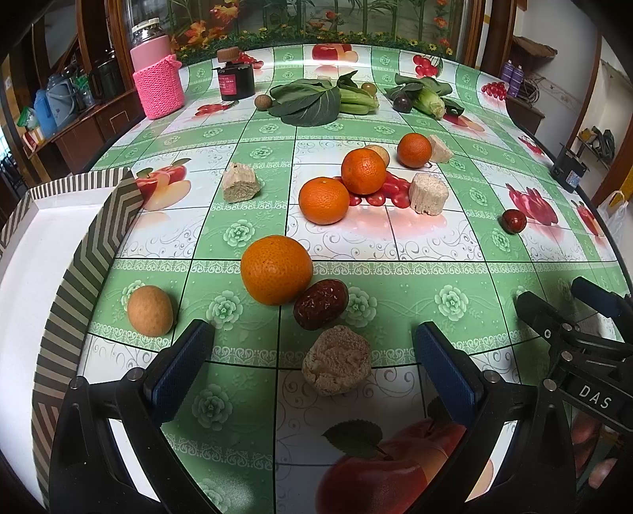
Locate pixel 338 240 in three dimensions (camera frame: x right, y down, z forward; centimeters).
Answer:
(1.5, -1.1, 14.6)

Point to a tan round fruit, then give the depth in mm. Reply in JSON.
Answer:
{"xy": [150, 310], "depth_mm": 96}

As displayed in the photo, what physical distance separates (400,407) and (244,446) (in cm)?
7.1

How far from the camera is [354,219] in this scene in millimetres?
156

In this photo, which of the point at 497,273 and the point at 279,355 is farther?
the point at 497,273

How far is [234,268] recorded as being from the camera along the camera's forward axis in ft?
0.44

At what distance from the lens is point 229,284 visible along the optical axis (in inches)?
5.07

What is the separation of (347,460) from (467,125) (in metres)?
0.43

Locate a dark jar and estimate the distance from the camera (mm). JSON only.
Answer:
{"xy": [235, 77], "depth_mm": 277}

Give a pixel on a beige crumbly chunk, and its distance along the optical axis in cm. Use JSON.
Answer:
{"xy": [336, 366], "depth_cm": 8.9}

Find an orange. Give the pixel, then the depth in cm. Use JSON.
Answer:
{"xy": [276, 269], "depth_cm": 10.2}

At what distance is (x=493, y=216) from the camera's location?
0.540ft

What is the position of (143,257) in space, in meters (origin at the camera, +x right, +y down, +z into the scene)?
(-0.117, 0.000, 0.138)

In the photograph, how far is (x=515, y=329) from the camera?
109mm

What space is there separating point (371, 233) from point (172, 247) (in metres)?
0.13

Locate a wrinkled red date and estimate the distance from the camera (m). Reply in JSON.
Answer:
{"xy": [321, 303], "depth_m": 0.107}

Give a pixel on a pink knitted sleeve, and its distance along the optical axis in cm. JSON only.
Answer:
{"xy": [158, 79], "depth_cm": 24.4}

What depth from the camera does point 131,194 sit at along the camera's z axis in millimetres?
151

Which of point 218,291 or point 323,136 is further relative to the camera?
point 323,136

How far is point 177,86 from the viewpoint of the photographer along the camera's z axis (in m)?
0.28

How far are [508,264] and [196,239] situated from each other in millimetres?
221

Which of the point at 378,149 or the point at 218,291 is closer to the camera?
the point at 218,291

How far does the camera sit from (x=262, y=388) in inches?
3.82
